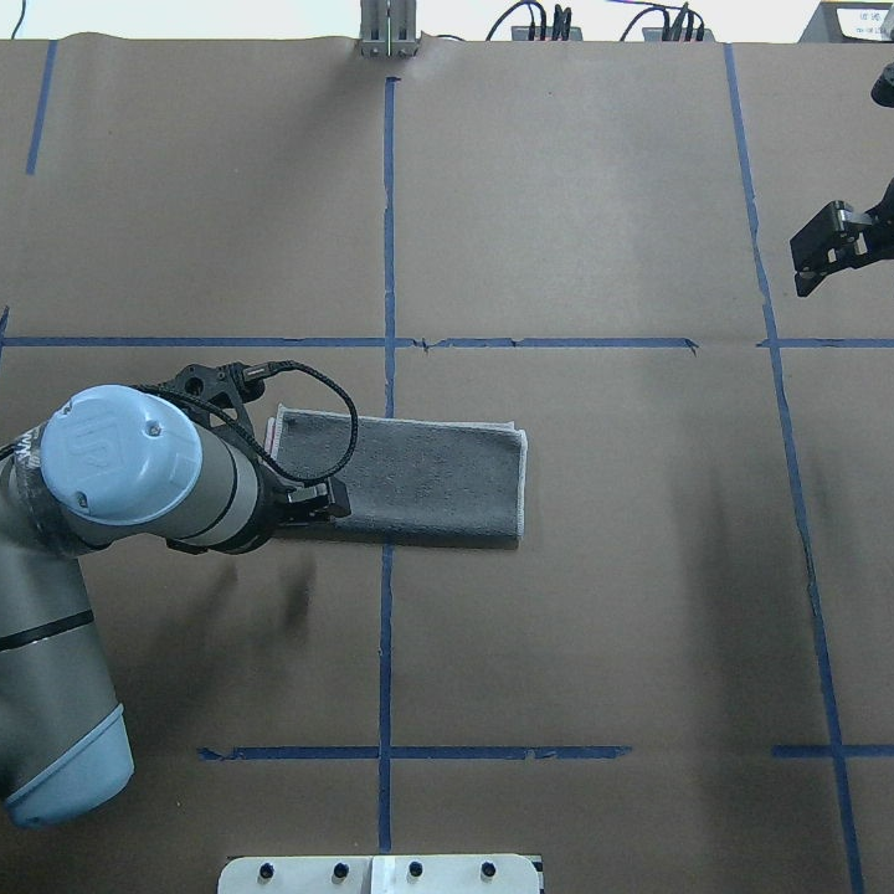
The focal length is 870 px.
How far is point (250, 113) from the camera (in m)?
0.999
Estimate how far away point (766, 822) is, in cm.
73.7
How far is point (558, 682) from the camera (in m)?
0.782
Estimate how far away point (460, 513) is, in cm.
81.7
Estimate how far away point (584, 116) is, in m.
1.000
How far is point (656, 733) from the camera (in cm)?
76.3
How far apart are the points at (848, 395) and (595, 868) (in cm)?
52.3
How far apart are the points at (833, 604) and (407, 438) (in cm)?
42.5
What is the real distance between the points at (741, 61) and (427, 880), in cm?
95.3
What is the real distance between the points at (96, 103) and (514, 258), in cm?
51.2
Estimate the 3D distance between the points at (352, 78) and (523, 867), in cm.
85.1
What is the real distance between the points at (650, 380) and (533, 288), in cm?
15.6
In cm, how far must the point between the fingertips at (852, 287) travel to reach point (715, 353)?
17.0
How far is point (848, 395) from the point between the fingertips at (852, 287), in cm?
17.5
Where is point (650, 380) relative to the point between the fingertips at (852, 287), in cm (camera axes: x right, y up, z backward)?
-13.4, -6.9, -14.3
